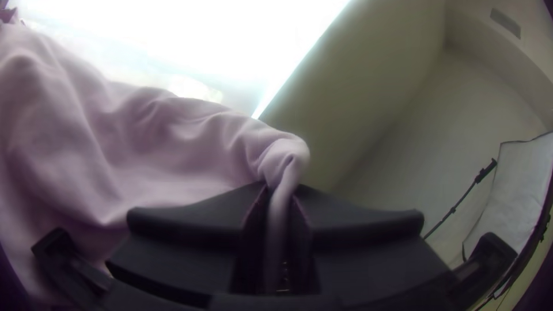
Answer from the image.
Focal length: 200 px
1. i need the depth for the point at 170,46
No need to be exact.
36cm.
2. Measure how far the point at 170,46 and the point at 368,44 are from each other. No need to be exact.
63cm.
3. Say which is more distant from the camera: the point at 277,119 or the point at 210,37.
The point at 277,119.
